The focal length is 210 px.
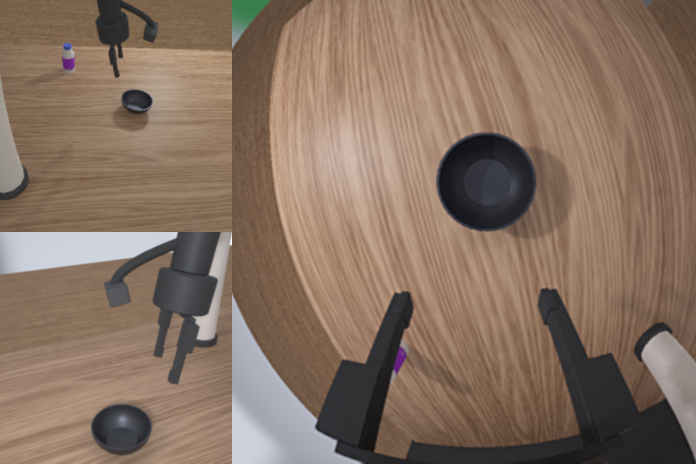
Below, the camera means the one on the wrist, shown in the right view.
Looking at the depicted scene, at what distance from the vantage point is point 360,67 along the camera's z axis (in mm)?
246

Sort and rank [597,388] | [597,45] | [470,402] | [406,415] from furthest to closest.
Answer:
[406,415]
[470,402]
[597,45]
[597,388]

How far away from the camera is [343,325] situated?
35.9 cm

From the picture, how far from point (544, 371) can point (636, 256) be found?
254mm

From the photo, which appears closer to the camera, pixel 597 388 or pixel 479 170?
pixel 597 388

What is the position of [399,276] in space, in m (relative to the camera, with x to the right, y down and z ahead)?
(-0.098, 0.067, 0.307)

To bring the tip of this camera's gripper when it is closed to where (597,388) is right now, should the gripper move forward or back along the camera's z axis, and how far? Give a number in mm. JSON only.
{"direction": "back", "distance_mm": 69}

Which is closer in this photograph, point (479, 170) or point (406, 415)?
point (479, 170)

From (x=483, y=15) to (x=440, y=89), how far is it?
154 millimetres

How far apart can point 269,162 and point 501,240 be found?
2066 mm

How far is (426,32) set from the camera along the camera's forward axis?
0.721ft

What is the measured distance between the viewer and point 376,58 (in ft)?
0.79

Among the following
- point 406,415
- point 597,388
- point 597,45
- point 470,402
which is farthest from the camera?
point 406,415

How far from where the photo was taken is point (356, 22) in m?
0.23

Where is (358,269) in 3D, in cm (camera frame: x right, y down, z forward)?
(-17.6, 6.3, 31.9)

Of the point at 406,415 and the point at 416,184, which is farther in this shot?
the point at 406,415

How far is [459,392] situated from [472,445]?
0.34 m

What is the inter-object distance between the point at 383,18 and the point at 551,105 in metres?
0.34

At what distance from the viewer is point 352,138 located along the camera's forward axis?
274mm

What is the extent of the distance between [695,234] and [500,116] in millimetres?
390

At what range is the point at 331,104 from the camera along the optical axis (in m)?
0.27

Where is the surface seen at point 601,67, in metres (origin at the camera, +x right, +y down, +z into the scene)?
(0.193, -0.238, 0.192)

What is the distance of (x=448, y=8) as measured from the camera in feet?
0.67

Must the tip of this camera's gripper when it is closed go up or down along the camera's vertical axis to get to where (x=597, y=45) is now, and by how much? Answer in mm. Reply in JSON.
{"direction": "up", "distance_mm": 323}

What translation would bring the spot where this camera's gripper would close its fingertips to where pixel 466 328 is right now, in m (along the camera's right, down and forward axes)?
(-0.003, 0.108, 0.184)

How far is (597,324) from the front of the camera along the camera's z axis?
27.4 centimetres

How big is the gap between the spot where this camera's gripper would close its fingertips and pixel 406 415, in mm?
565
